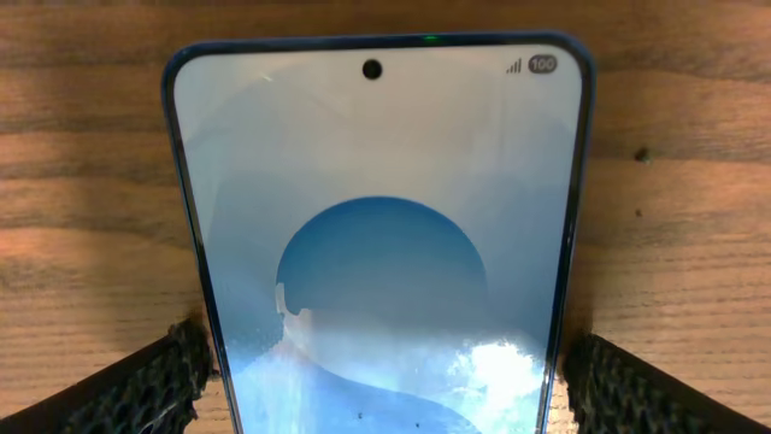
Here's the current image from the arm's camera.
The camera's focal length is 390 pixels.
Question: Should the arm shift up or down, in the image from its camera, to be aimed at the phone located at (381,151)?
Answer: up

